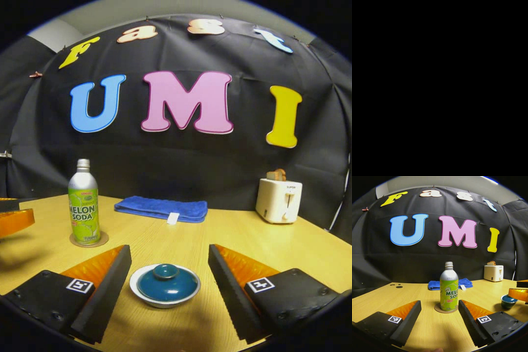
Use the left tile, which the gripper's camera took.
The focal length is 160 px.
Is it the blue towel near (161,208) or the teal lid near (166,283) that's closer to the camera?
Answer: teal lid
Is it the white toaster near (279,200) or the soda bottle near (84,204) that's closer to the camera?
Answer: soda bottle
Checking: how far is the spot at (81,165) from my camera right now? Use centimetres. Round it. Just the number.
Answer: 27
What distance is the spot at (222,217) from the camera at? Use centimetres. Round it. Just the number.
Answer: 59
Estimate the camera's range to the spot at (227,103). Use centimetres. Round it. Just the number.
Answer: 56
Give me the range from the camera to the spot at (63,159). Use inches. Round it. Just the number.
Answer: 28
